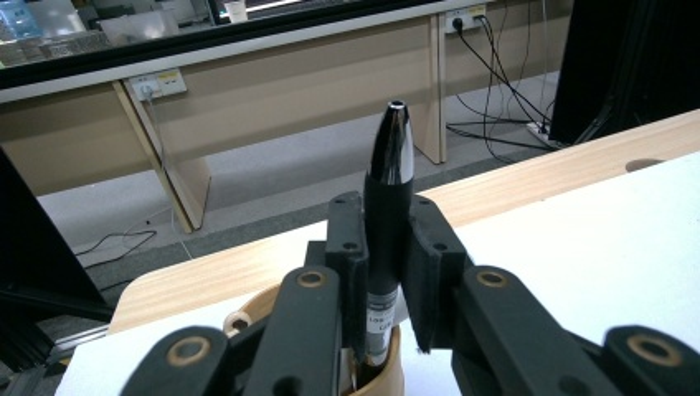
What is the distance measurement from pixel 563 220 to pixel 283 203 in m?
1.494

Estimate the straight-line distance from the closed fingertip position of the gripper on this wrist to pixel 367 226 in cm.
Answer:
1.9

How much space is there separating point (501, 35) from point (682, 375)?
1676 millimetres

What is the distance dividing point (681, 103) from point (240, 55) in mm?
1472

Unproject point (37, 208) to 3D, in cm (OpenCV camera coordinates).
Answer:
(-79.3, 2.5, 90.1)

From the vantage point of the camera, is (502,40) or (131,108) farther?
(502,40)

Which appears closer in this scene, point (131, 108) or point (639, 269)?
point (639, 269)

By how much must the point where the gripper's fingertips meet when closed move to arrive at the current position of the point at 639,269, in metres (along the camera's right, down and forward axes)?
(0.191, 0.042, 0.132)

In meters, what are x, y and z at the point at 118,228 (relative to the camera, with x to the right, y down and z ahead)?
(-1.136, 0.146, 1.747)

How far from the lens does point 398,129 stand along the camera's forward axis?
0.273 ft

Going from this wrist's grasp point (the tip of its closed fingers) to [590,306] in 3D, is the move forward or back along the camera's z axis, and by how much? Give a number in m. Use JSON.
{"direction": "forward", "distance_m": 0.115}

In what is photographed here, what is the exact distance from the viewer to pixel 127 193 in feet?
6.705

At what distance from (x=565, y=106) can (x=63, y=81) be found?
5.088 feet

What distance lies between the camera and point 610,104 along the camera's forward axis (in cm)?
120.9

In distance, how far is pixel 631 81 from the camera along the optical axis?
1117mm

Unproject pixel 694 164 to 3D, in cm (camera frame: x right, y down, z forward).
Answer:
(32.7, -3.3, 33.7)

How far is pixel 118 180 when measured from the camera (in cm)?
222.4

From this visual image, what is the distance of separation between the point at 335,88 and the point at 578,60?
0.870 metres

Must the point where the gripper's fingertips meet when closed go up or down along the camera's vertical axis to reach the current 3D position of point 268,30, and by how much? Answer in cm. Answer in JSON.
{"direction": "up", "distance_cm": 40.9}

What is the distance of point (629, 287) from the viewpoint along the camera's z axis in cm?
23.5

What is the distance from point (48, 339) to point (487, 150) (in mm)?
1874

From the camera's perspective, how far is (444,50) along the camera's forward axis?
1468 millimetres

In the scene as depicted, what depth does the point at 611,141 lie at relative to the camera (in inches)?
17.12

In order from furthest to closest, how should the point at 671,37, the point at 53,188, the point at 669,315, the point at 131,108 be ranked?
the point at 53,188
the point at 131,108
the point at 671,37
the point at 669,315

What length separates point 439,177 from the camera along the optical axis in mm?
1635

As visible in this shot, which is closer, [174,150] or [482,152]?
[174,150]

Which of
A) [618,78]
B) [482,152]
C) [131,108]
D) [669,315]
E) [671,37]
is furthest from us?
[482,152]
